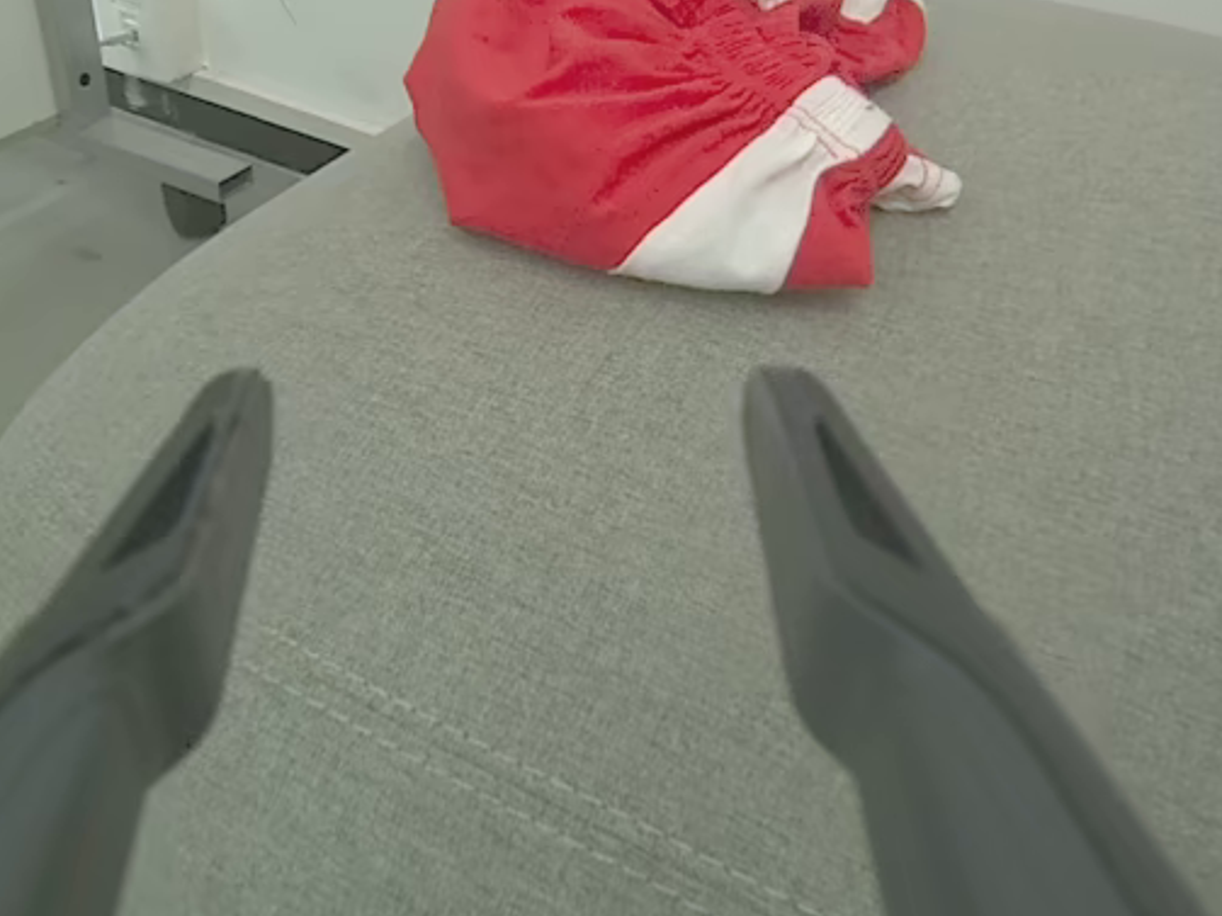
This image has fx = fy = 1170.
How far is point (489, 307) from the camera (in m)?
0.316
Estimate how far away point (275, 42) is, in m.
1.026
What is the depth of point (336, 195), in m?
0.372
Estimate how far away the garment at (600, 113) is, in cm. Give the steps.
True span ≈ 12.8 cm
Opposite edges: (416, 125), (867, 96)
Span in the image = √((867 − 416)² + (125 − 96)²) = 452 px
Distance = focal length × true span / span in the image = 1170 × 12.8 / 452 = 33.1 cm
